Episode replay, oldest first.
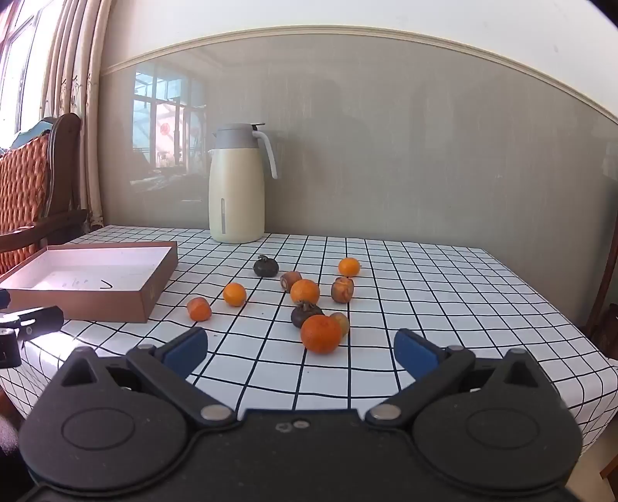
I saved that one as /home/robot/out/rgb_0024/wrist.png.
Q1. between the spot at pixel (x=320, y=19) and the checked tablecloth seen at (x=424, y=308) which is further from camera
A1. The spot at pixel (x=320, y=19).

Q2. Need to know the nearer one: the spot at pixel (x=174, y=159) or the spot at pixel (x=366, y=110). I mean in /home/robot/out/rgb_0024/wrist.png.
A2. The spot at pixel (x=366, y=110).

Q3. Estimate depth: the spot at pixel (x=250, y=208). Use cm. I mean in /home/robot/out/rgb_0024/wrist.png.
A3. 62.7 cm.

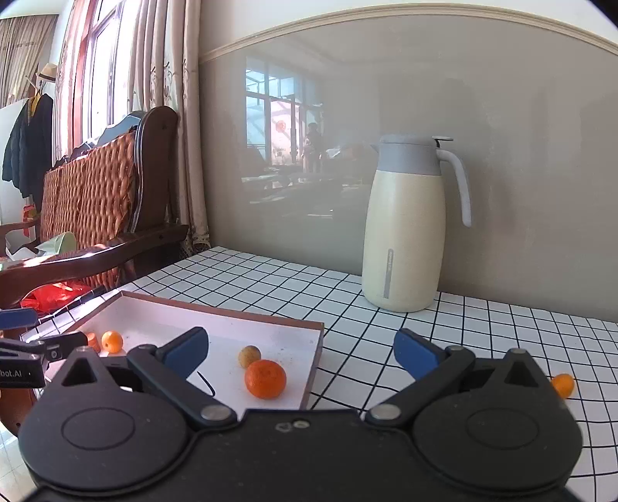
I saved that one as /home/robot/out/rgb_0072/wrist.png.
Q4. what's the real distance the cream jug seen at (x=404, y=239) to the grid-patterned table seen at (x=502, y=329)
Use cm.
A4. 21.9 cm.

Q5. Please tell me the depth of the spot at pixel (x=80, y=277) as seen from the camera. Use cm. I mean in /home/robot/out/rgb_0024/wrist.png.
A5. 41.8 cm.

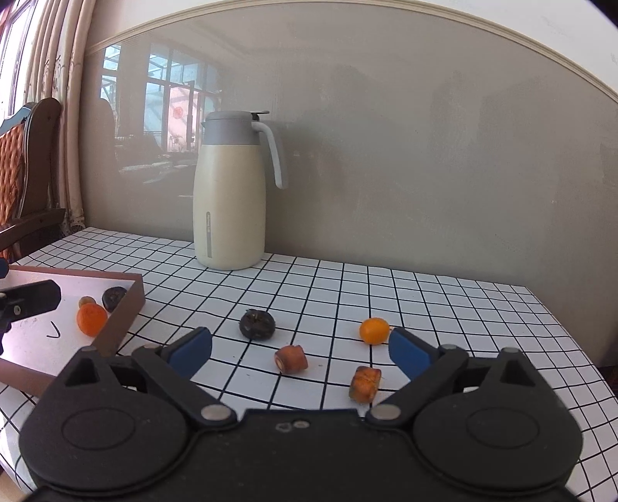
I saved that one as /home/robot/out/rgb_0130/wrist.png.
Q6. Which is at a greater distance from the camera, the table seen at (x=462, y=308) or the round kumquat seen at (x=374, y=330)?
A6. The table.

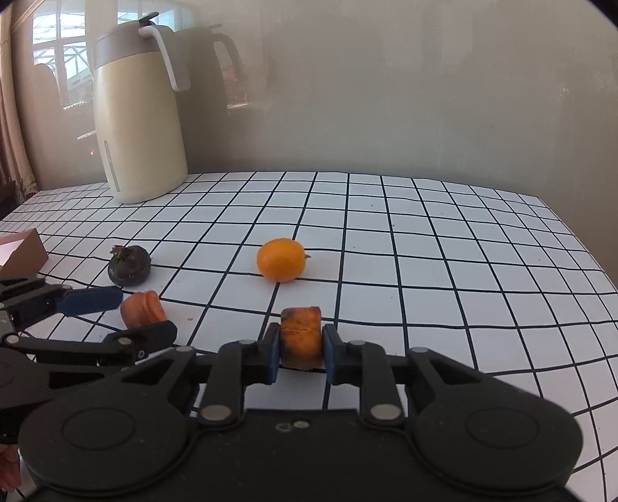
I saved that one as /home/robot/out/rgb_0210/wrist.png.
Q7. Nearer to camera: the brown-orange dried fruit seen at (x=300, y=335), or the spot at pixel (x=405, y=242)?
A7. The brown-orange dried fruit seen at (x=300, y=335).

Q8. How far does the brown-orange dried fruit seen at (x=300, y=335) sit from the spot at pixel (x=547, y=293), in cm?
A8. 23.0 cm.

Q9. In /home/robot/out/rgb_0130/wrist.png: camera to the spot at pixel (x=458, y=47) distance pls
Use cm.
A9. 38.4 cm.

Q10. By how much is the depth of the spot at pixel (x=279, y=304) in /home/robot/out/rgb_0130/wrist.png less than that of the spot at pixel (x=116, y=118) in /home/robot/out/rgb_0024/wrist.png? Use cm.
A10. 30.0 cm.

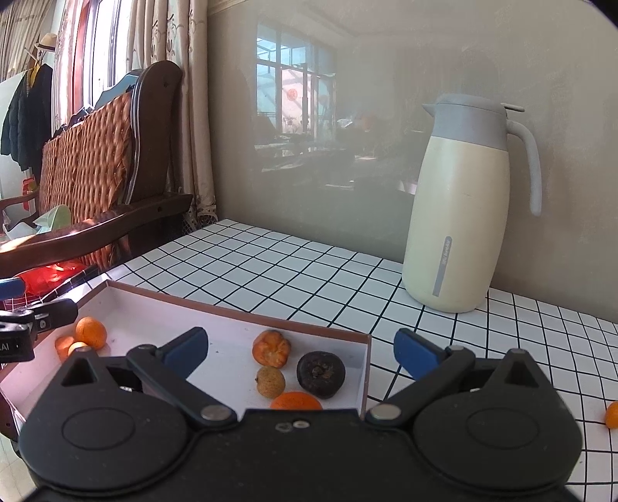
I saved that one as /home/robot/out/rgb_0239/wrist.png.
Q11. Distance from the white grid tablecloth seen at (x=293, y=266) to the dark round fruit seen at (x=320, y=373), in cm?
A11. 24.0 cm.

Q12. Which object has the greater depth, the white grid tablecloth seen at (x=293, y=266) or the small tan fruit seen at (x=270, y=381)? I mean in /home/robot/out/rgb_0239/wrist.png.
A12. The white grid tablecloth.

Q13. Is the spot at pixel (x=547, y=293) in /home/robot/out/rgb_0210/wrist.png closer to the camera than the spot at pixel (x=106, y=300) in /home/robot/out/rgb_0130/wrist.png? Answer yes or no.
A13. Yes.

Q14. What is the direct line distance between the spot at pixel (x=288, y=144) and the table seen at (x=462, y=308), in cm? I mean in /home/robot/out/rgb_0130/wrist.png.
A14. 43.4 cm.

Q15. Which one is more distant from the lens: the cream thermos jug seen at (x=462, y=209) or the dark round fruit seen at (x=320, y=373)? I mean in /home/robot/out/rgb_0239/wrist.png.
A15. The cream thermos jug.

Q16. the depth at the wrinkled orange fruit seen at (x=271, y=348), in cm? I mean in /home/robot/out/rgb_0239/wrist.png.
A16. 25.6 cm.

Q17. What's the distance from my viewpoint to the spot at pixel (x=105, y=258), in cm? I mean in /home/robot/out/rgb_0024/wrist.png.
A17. 47.8 cm.

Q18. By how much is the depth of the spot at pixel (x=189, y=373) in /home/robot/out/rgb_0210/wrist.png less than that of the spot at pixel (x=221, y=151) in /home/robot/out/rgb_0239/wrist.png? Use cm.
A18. 55.6 cm.

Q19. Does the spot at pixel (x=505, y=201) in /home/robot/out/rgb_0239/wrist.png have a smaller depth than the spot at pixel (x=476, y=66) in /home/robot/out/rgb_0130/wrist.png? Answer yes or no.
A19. Yes.

